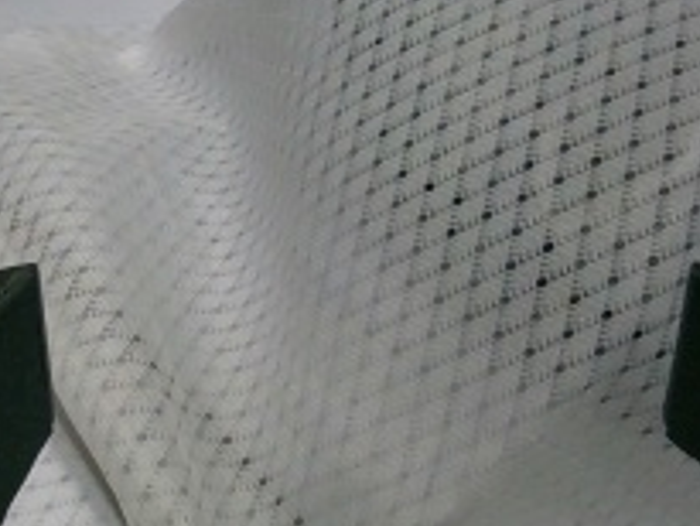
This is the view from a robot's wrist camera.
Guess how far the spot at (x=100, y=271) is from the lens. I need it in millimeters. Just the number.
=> 171
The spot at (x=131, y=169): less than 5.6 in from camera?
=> No
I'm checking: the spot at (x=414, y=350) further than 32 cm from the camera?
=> No
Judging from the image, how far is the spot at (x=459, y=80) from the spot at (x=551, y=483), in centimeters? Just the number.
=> 8.9
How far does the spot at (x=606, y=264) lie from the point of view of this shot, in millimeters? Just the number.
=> 149
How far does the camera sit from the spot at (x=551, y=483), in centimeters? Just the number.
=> 15.4
